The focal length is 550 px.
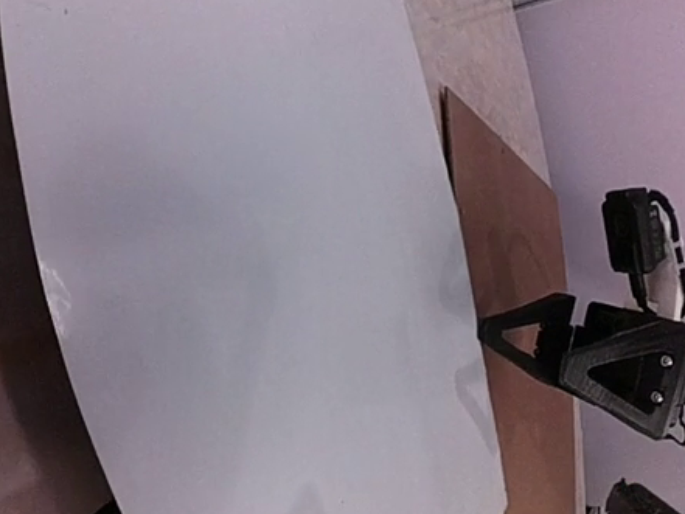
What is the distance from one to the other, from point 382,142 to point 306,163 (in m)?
0.073

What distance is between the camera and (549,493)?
459mm

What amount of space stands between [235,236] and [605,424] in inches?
25.16

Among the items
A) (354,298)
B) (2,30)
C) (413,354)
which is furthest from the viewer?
(413,354)

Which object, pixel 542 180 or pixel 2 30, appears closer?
pixel 2 30

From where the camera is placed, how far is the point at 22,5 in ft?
0.401

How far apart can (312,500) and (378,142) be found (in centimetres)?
17.6

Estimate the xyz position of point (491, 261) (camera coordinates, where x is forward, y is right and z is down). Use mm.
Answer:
(395, 110, 3)

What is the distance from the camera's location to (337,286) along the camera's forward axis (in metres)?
0.229

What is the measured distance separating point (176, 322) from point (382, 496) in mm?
136

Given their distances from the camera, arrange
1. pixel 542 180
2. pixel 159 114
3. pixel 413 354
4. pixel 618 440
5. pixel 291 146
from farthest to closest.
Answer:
pixel 618 440 > pixel 542 180 > pixel 413 354 > pixel 291 146 > pixel 159 114

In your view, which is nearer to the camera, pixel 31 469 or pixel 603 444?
pixel 31 469

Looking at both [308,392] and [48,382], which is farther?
[308,392]

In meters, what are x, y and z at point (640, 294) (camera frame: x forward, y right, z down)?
(0.317, 0.191, 0.024)

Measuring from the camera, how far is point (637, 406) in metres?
0.268

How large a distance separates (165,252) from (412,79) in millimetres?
226

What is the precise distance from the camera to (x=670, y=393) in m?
0.257

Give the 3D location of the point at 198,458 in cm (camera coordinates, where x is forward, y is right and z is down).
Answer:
(15.3, -4.4, 6.0)

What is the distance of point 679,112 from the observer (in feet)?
1.891

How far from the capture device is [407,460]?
257 millimetres

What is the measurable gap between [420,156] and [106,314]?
225mm

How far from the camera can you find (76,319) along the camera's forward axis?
129 mm

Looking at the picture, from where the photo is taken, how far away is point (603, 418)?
644 millimetres
